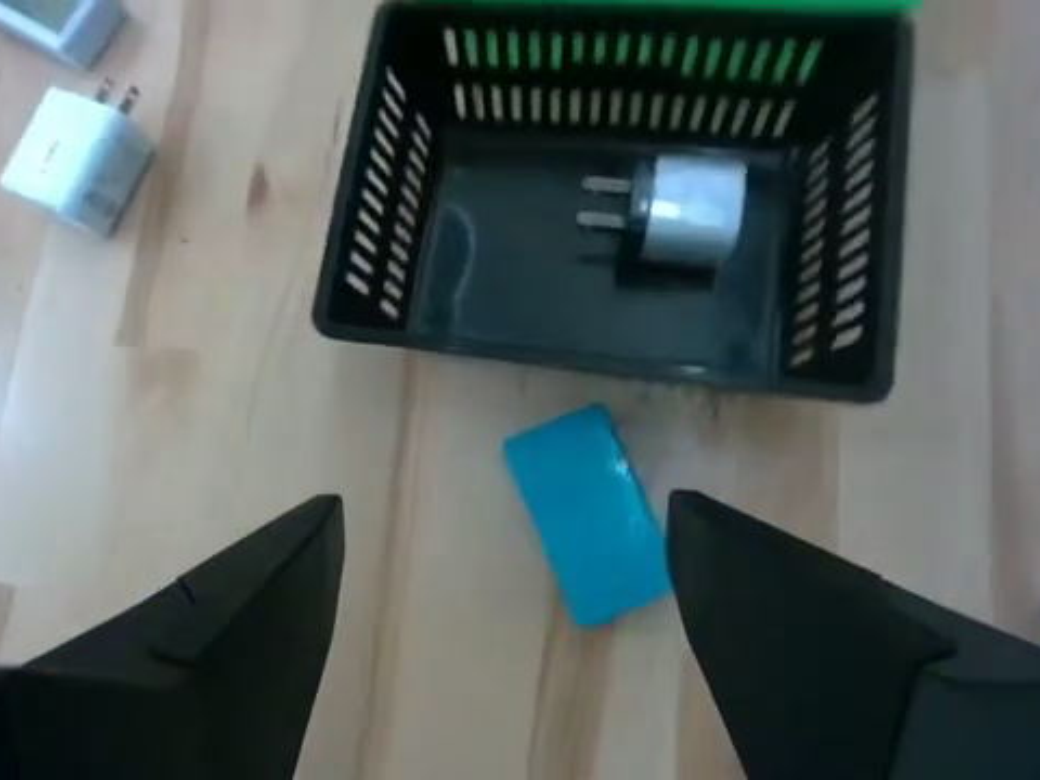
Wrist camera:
- width of the teal block at (x=588, y=514)?
- 35 mm.
- What size is the teal block at (x=588, y=514) along its longest edge?
- 62 mm.
- What is the distance between the camera and the teal block at (x=588, y=514)?
- 215 mm.
